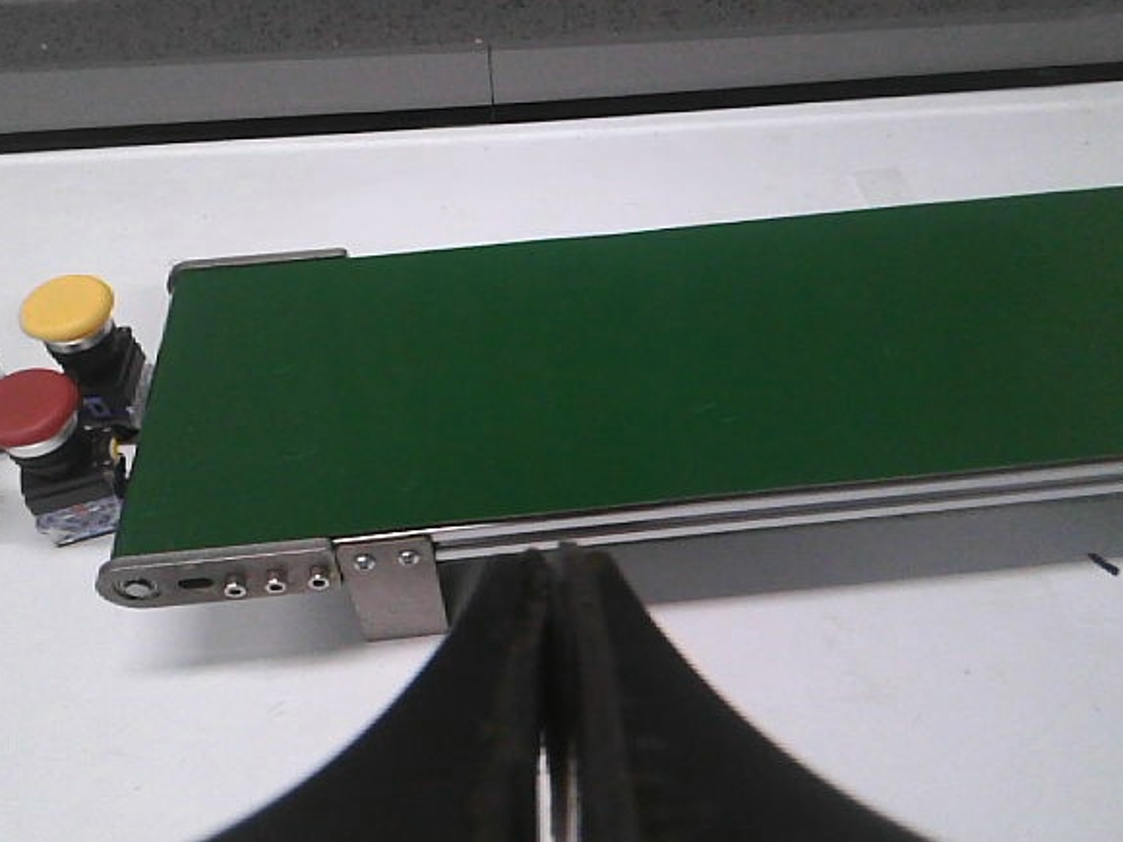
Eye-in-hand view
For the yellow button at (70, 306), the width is 3.7 cm.
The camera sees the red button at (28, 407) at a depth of 36.6 cm.
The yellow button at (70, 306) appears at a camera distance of 40.2 cm.
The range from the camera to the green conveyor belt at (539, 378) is 37.8 cm.
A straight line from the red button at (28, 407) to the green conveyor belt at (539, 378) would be 19.6 cm long.
